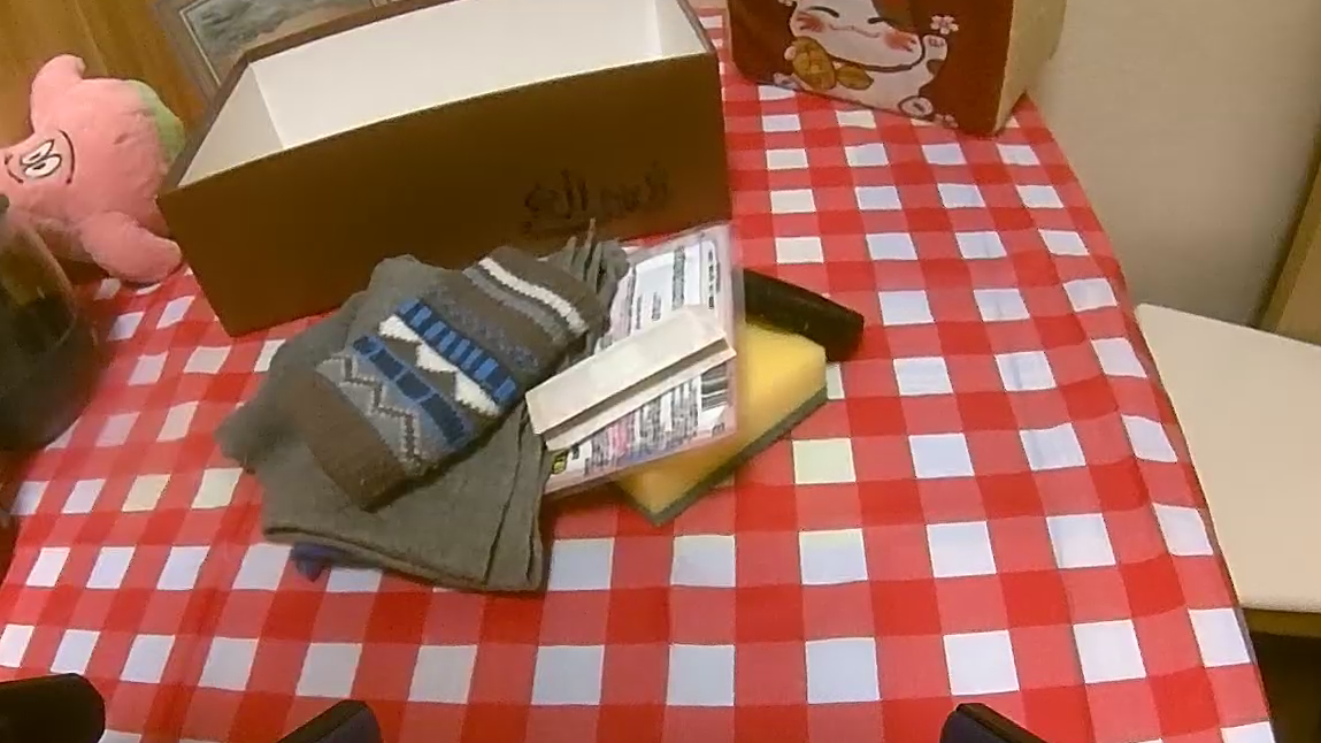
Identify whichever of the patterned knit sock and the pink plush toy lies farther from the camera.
Of the patterned knit sock and the pink plush toy, the one with the larger depth is the pink plush toy.

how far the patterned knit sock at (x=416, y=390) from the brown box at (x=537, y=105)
Between the patterned knit sock at (x=416, y=390) and the brown box at (x=537, y=105), the distance is 18.4 cm.

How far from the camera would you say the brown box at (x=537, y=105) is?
The brown box at (x=537, y=105) appears at a camera distance of 43.6 cm.

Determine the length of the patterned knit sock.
The longest visible dimension of the patterned knit sock is 14.6 cm.

